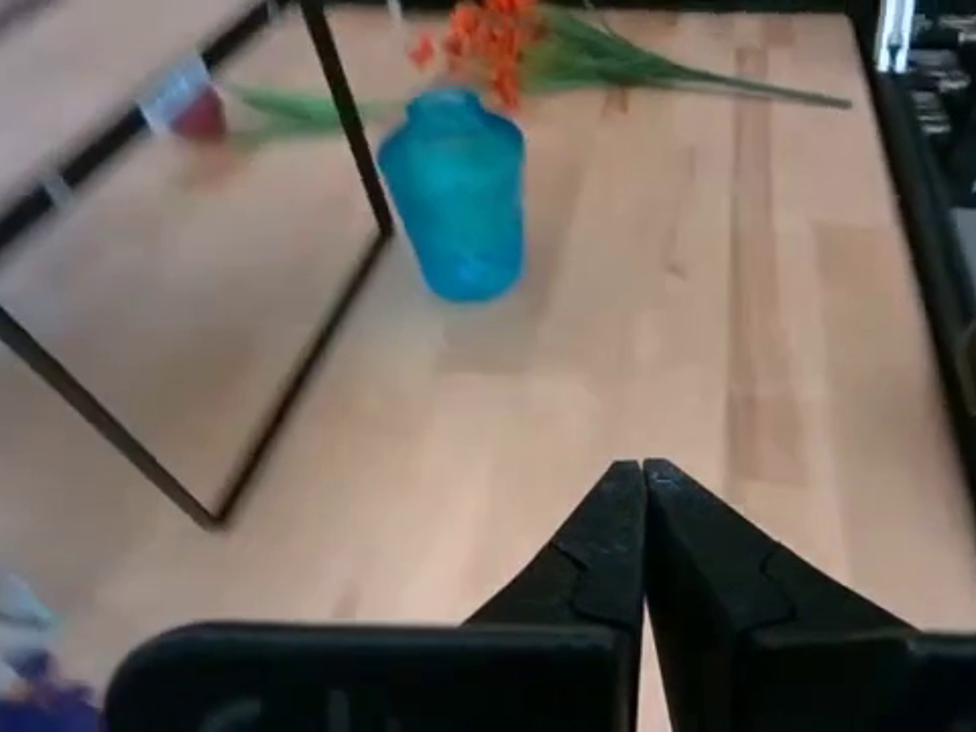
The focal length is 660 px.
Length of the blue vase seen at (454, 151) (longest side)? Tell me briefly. Looks like 4.1 inches.
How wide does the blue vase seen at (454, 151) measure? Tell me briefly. Around 2.5 inches across.
